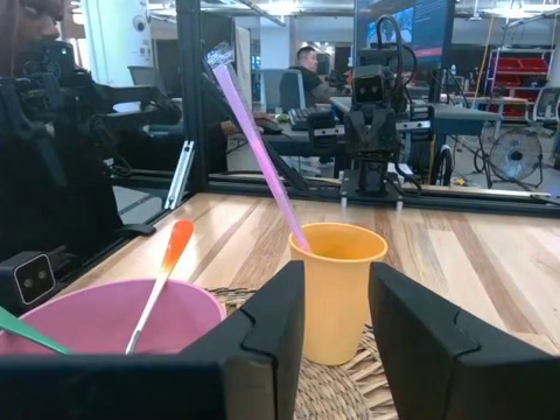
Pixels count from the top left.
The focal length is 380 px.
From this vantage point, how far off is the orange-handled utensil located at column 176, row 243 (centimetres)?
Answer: 33.0 centimetres.
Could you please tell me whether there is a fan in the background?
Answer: Yes, there is a fan on the right side of the background.
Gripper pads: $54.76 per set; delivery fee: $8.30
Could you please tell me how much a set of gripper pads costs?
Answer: $54.76 per set
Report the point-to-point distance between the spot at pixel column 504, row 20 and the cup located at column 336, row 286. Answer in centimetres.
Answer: 487.8 centimetres.
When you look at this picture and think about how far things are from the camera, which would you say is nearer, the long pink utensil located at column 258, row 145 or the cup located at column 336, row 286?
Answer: The long pink utensil.
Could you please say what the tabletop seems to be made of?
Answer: The tabletop seems to be made of wood.
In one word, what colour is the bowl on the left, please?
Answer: Pink
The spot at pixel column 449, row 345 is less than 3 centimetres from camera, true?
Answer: No.
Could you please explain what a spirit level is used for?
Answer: A spirit level is used to check whether a surface is perfectly horizontal or vertical.
